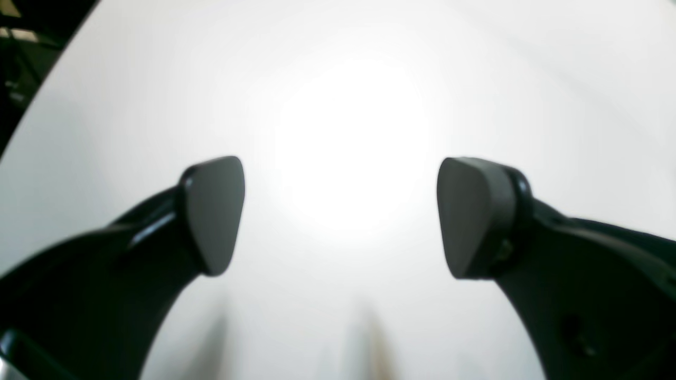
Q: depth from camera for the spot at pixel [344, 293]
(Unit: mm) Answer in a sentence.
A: In this image, the depth of the spot at pixel [344, 293] is roughly 194 mm.
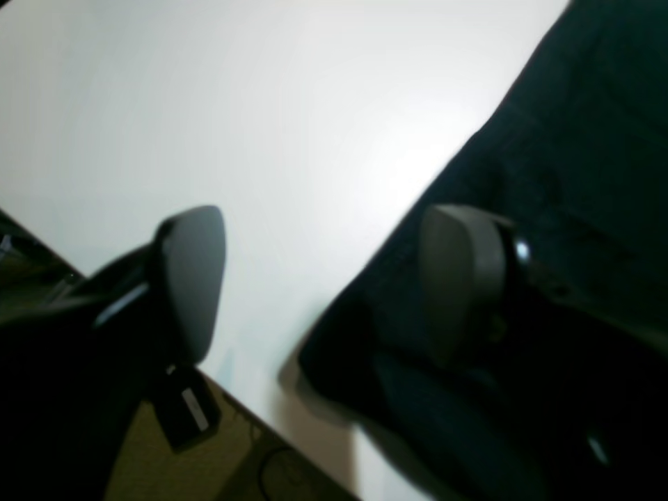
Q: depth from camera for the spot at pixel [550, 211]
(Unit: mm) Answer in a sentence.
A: In this image, the depth of the spot at pixel [550, 211] is roughly 173 mm.
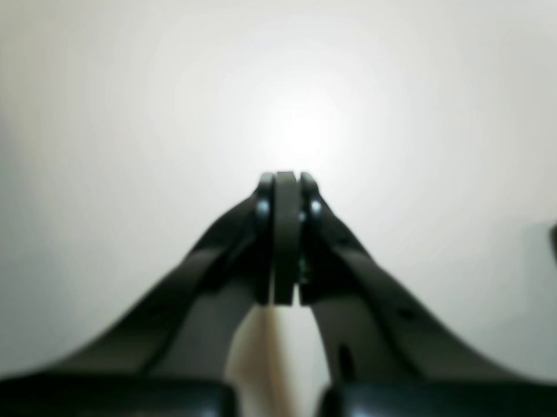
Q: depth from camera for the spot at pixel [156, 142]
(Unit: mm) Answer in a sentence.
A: In this image, the depth of the spot at pixel [156, 142] is roughly 197 mm.
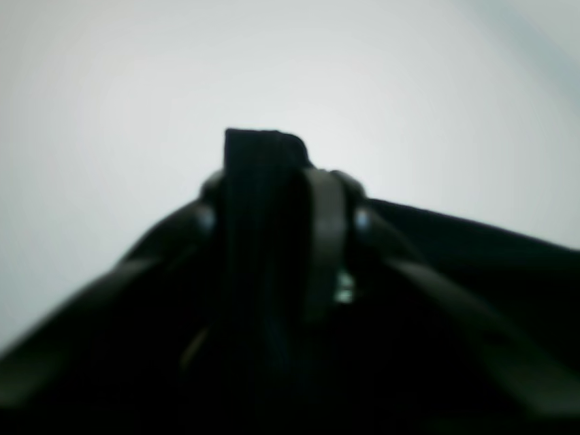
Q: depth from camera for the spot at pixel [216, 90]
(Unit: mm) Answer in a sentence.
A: In this image, the depth of the spot at pixel [216, 90] is roughly 137 mm.
